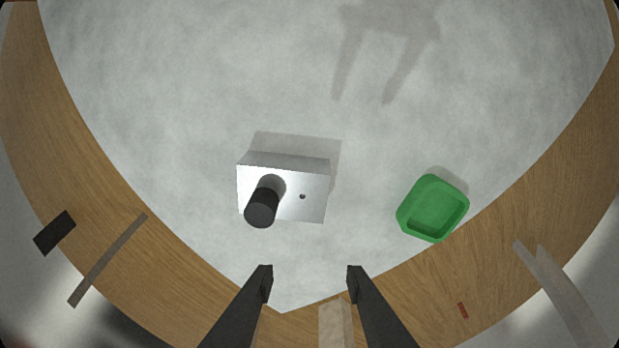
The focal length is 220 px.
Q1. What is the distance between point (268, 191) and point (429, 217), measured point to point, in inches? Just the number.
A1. 8.0

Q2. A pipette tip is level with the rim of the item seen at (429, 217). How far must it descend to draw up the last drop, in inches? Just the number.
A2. 0.5

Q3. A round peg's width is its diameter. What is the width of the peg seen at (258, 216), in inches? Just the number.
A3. 1.1

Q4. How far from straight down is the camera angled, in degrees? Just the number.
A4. 25

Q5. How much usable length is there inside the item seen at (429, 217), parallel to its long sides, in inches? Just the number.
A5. 2.8

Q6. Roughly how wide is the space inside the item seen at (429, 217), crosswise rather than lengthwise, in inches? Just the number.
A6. 2.4

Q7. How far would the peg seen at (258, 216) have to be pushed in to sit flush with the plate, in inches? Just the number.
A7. 1.1

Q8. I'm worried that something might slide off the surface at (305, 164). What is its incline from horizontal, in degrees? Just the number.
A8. 90

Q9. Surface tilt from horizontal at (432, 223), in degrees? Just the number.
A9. 0

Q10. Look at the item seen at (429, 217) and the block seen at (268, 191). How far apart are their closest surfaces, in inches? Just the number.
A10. 3.7

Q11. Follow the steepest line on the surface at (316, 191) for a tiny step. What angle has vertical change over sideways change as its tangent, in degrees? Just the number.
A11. 0

